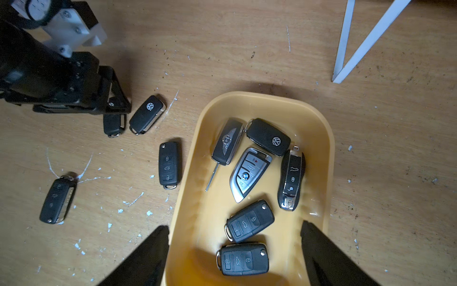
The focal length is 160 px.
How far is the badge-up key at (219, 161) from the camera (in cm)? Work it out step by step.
Actual size ≈ 11.2 cm
Edges: (206, 191), (237, 121)
Apparent size = sqrt((237 - 206)^2 + (191 - 121)^2) = 77 px
Depth = focal length * actual size / apparent size = 160 * 11.2 / 77 = 23.3 cm
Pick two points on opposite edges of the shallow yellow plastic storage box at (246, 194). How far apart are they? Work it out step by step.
Actual size ≈ 16.5 cm
Edges: (181, 184), (329, 208)
Apparent size = sqrt((329 - 181)^2 + (208 - 184)^2) = 150 px
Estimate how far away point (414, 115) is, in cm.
23.9
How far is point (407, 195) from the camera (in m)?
0.219
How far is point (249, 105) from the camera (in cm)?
22.6
